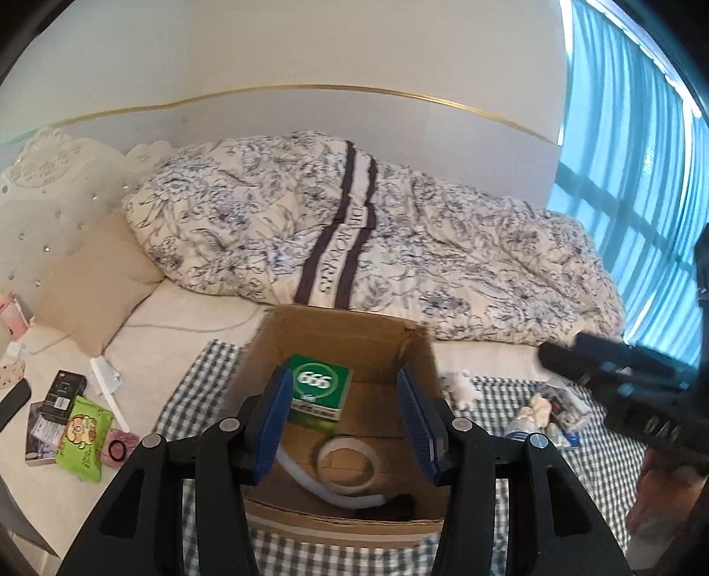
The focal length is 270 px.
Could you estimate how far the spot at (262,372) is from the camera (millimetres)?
Approximately 334mm
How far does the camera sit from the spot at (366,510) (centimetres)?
Approximately 26.1cm
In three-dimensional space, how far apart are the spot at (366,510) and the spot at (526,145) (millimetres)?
Approximately 1468mm
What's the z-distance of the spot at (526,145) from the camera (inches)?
Approximately 36.3in
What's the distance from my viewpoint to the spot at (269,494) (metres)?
Approximately 0.283m
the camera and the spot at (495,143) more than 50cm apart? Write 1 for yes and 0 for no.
1
